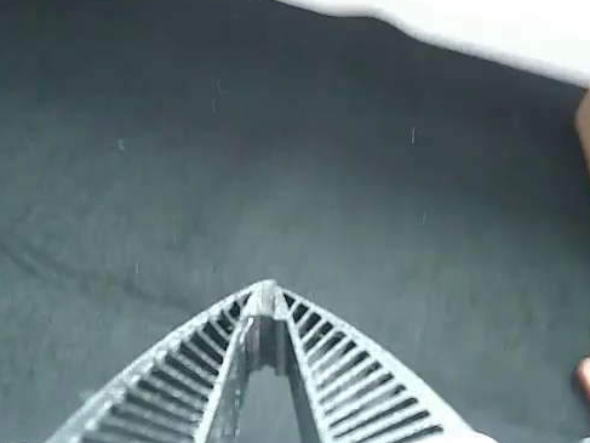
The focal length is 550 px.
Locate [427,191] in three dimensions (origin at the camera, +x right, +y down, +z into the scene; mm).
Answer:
(71, -16, 291)

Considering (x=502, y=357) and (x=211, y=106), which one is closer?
(x=502, y=357)

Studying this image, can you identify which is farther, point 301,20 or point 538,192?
point 301,20

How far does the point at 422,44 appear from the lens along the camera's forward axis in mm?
387

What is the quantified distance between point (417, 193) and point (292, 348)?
200mm

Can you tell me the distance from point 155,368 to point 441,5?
1.206 ft

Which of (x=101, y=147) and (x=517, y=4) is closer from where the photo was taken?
(x=101, y=147)

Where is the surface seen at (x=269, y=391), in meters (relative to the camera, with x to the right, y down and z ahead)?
(-0.009, 0.064, 0.208)

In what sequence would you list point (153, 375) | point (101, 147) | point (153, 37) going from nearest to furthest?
point (153, 375) → point (101, 147) → point (153, 37)

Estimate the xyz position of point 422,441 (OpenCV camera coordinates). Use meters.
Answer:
(0.019, 0.032, 0.081)

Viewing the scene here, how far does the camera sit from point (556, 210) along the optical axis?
0.976 feet

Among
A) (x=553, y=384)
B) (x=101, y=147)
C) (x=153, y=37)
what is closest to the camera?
(x=553, y=384)

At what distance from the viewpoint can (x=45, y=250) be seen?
0.762ft

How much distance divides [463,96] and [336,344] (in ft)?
0.947

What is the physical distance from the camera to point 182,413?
91 mm

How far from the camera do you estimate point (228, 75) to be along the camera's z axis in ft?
1.073

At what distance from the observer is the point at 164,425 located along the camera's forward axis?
8.9cm

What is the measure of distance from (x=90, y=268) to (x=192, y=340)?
0.138 metres

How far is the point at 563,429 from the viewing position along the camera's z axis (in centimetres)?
21.6

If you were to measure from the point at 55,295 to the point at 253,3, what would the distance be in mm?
253

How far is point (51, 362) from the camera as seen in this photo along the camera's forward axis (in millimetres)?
203

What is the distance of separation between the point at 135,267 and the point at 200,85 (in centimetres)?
12.9

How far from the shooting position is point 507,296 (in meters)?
0.254
